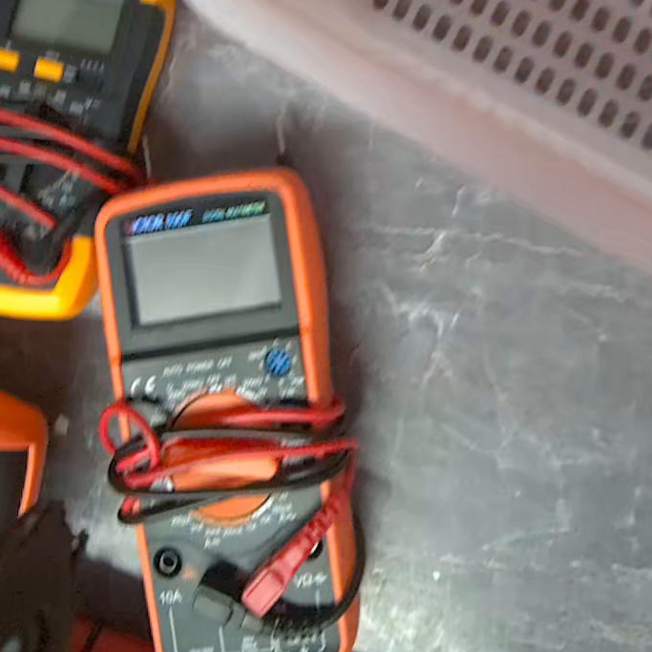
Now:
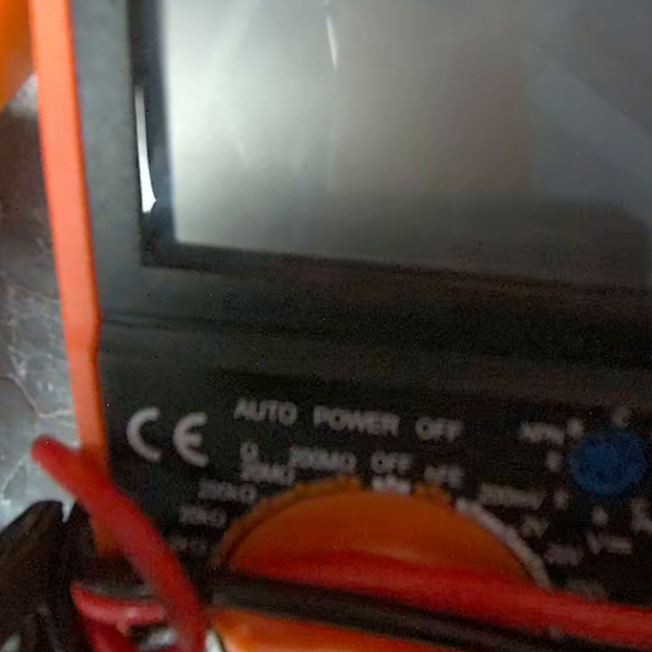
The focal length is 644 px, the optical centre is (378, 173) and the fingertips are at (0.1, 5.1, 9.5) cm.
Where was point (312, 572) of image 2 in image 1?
[194, 425]
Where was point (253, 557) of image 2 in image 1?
[175, 425]
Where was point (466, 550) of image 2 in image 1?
[243, 405]
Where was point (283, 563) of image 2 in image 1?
[186, 422]
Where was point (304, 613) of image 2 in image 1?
[194, 436]
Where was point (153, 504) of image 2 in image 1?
[141, 414]
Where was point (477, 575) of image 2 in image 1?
[247, 415]
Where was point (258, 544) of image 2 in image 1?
[176, 420]
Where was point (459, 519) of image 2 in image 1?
[239, 396]
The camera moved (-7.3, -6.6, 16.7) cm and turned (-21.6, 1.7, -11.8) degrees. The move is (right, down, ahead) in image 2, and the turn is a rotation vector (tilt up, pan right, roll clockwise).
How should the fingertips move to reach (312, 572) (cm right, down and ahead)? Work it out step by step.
Same point in image 1: (194, 425)
Lens distortion: small
With the camera's turn undone = (194, 425) rotated by (21.6, -1.7, 11.8) degrees = (164, 131)
Disparity in y = 131 − 572 = -441 px
Pixels from centre = 131 − 173 = -42 px
Depth = (focal length × move down − pixels from centre × move ahead) ÷ disparity = (644 × (-6.6) − (-42) × 16.7) ÷ (-441) = (-4250.4 − (-701.4)) ÷ (-441) = -3549 ÷ (-441) = 8.0 cm
Right of the camera ≈ -0.8 cm
Down from the camera ≈ 4.7 cm
Offset = (right, down, depth) − fingertips = (-0.8, 4.7, 8.0) − (0.1, 5.1, 9.5) = (-0.9, -0.4, -1.5) cm
Between the fingers? maybe
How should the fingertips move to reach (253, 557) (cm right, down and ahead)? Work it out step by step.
Same point in image 1: (175, 425)
Lens distortion: small
With the camera's turn undone = (175, 425) rotated by (21.6, -1.7, 11.8) degrees = (145, 128)
Disparity in y = 128 − 557 = -429 px
Pixels from centre = 128 − 173 = -45 px
Depth = (focal length × move down − pixels from centre × move ahead) ÷ disparity = (644 × (-6.6) − (-45) × 16.7) ÷ (-429) = (-4250.4 − (-751.5)) ÷ (-429) = -3498.9 ÷ (-429) = 8.2 cm
Right of the camera ≈ -1.6 cm
Down from the camera ≈ 4.5 cm
Offset = (right, down, depth) − fingertips = (-1.6, 4.5, 8.2) − (0.1, 5.1, 9.5) = (-1.7, -0.6, -1.3) cm
Between the fingers? maybe
